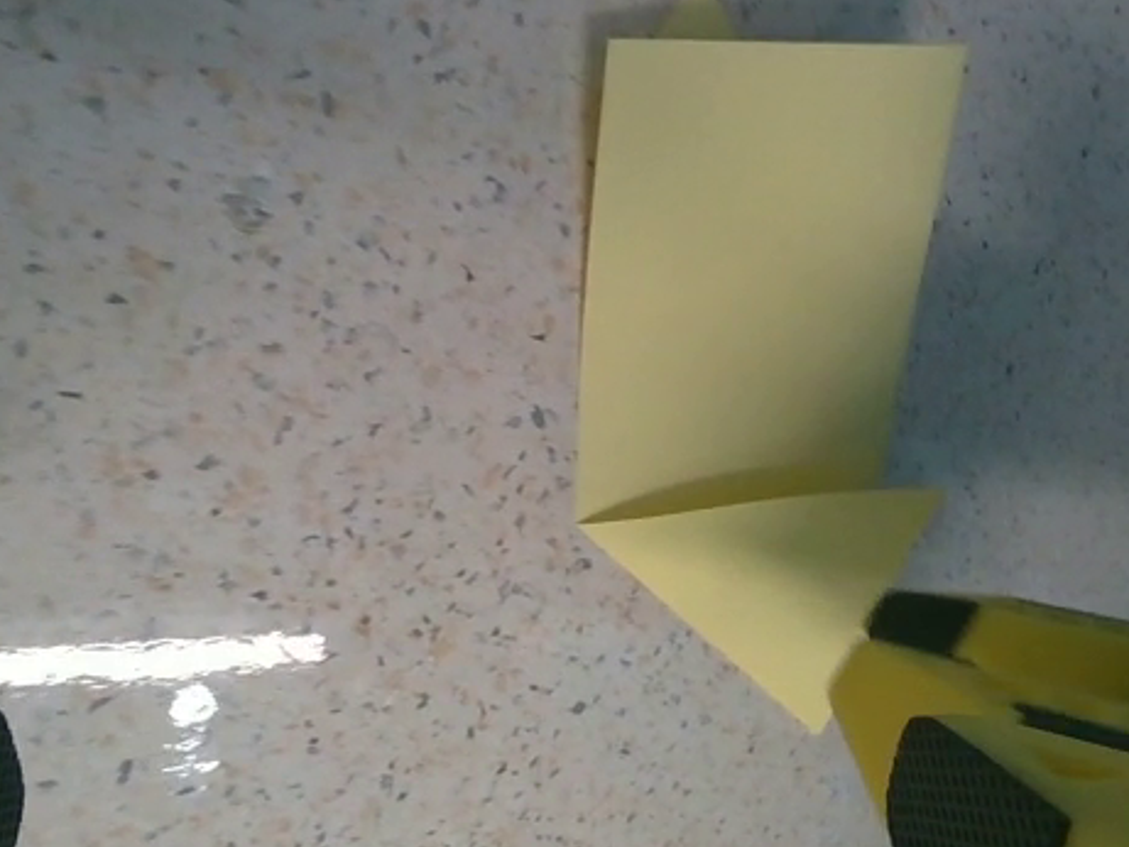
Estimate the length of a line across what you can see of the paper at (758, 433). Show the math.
Physical size ≈ 15.4 cm
Edges: (744, 670), (782, 44)
Apparent size = √((782 − 744)² + (670 − 44)²) = 627 px
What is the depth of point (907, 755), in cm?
9.0
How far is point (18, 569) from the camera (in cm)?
13.8
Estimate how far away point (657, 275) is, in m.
0.196
